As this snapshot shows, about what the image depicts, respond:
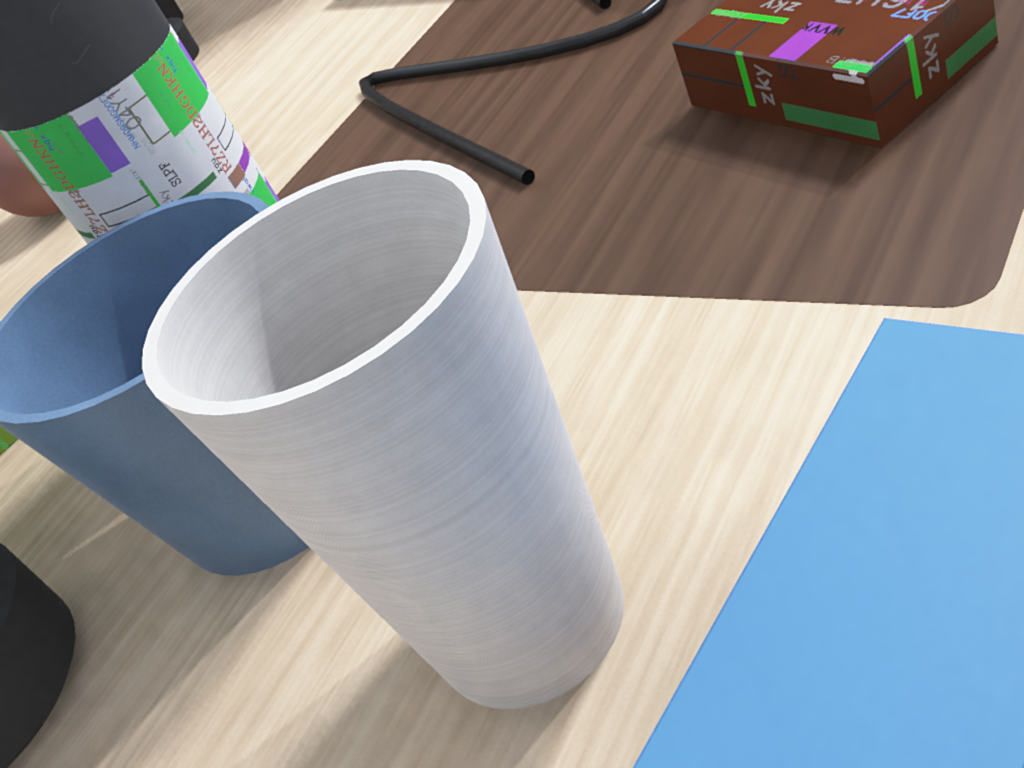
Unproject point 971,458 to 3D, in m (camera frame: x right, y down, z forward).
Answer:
(0.084, 0.014, 0.201)

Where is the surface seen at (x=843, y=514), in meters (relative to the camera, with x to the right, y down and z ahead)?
(0.061, 0.024, 0.203)

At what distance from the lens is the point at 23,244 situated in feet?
1.867

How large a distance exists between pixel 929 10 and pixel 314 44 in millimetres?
371

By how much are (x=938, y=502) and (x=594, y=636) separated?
84mm

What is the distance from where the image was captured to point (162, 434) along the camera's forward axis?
27.0cm

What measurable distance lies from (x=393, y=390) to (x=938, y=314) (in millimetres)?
173

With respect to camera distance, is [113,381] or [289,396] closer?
[289,396]

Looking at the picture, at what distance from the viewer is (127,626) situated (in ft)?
1.062

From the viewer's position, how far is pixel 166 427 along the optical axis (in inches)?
10.60

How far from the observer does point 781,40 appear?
0.367 m

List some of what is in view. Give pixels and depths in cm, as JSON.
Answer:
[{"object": "cup", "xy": [402, 427], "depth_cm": 18.5}]

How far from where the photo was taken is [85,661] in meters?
0.320

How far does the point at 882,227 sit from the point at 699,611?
0.451ft

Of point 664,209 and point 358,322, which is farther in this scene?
point 664,209

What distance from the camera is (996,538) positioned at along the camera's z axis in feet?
0.616

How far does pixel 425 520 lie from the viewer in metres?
0.200

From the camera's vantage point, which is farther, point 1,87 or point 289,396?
point 1,87
